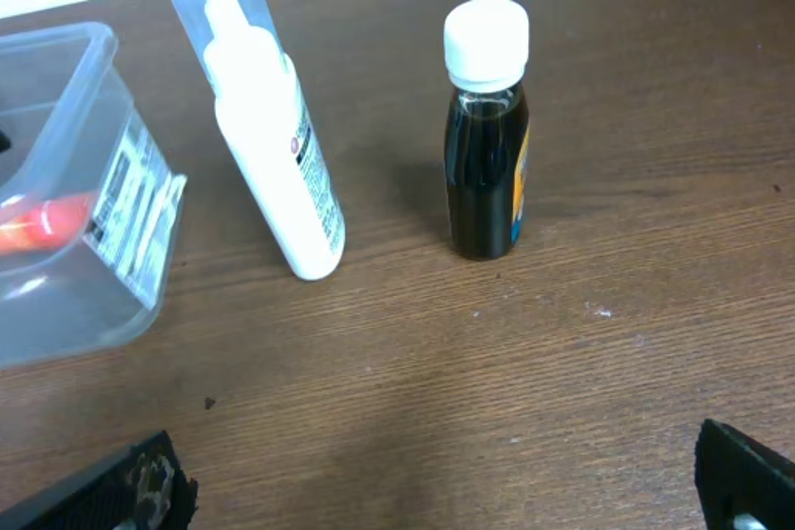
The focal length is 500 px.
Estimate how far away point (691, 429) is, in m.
0.192
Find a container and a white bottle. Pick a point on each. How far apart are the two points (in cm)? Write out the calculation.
Container: pixel (42, 295), depth ≈ 22.2 cm
White bottle: pixel (261, 110), depth ≈ 18.3 cm
Offset in the image plane ≈ 13.1 cm
Depth offset = 22.2 - 18.3 = 3.9 cm
Total distance = √(offset in the image plane² + depth offset²) = √(13.1² + 3.9²) = 13.7 cm
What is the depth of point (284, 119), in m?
0.189
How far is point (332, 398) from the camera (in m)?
0.217
